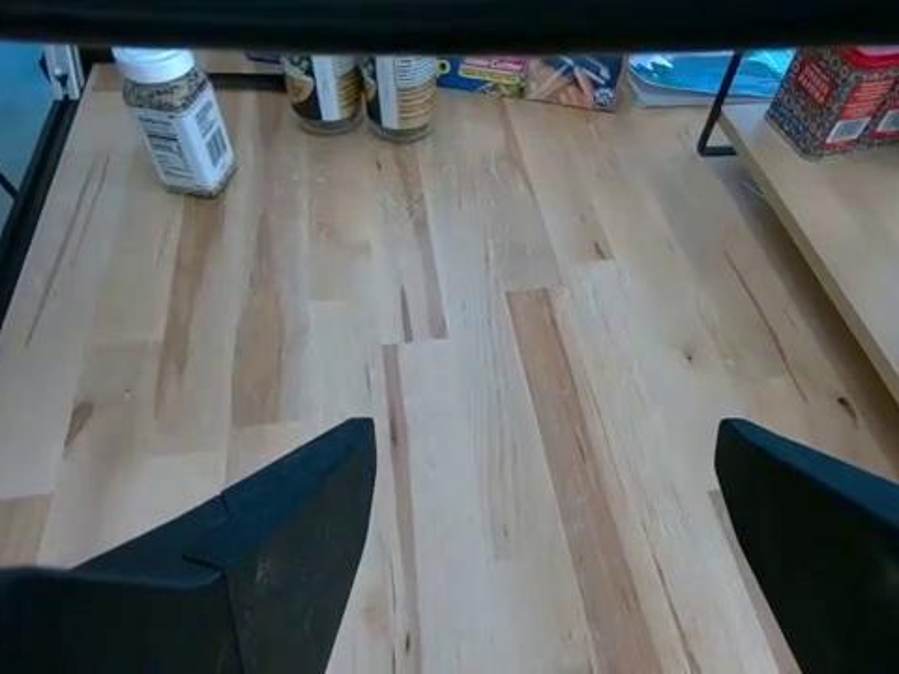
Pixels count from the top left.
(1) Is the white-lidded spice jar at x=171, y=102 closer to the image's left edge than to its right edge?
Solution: yes
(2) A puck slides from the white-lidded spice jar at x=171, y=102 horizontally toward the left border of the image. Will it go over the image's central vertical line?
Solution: no
